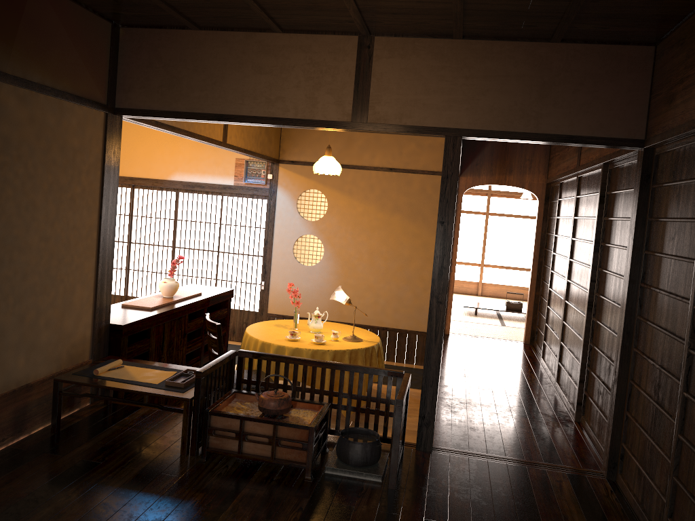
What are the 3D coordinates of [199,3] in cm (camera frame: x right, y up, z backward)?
(-85, 138, -347)

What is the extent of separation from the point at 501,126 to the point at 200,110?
196 centimetres

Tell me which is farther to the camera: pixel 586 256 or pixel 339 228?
pixel 339 228

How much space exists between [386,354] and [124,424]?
14.4 ft

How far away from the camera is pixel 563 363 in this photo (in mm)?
5404

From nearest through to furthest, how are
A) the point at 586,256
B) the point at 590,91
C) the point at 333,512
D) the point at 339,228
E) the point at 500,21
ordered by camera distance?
the point at 333,512
the point at 500,21
the point at 590,91
the point at 586,256
the point at 339,228

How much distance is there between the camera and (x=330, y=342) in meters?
5.52

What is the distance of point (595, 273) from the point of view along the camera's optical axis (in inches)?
181

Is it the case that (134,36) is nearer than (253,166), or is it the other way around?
(134,36)

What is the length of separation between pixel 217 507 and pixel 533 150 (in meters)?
5.84

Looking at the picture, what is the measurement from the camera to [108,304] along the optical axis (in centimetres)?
428

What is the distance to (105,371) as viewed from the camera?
3.81m

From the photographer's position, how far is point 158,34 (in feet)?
13.3

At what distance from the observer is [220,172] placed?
26.6ft

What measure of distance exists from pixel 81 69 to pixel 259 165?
4.26 metres

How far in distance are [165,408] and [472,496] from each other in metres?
1.80

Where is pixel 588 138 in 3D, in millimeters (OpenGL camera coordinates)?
(1437, 626, -3582)

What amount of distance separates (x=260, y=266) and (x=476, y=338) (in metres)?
3.91

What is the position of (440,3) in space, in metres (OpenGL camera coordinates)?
(0.49, 1.25, -3.14)

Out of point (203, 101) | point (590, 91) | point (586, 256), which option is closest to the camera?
point (590, 91)

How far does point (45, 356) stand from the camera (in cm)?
367

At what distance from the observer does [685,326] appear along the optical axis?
112 inches

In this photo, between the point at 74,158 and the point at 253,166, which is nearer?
the point at 74,158
